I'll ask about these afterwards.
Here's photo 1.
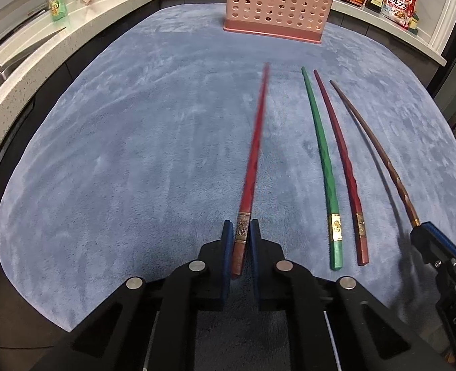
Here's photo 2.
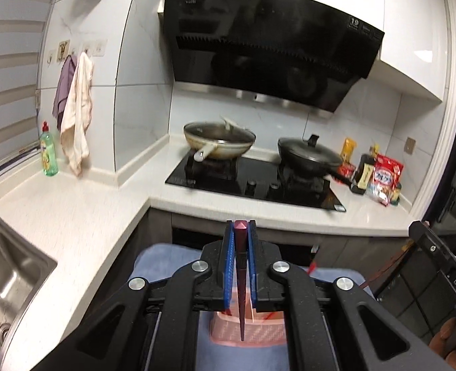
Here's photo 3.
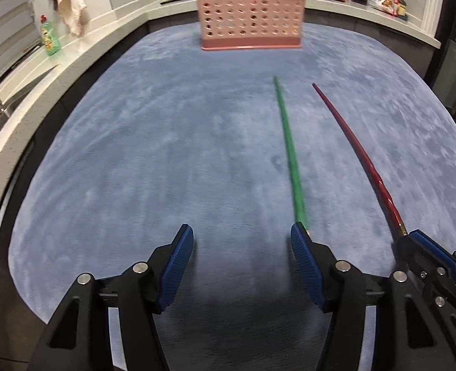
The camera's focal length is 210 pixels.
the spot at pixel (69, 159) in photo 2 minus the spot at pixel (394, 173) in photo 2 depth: -21 centimetres
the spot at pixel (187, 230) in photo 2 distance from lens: 75 centimetres
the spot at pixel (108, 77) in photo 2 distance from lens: 51 centimetres
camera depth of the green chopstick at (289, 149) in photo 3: 17 centimetres
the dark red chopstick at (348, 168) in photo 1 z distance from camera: 15 centimetres
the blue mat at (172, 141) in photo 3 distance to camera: 19 centimetres
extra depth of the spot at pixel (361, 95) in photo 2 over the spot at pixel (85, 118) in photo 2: 41 centimetres
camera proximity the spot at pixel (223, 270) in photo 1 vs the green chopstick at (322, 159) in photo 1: The spot at pixel (223, 270) in photo 1
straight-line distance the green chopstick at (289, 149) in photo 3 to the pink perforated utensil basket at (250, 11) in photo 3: 26 centimetres
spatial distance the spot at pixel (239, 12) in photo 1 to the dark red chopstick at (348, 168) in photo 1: 30 centimetres
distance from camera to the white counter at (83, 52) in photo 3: 31 centimetres
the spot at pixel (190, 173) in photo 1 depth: 15 centimetres
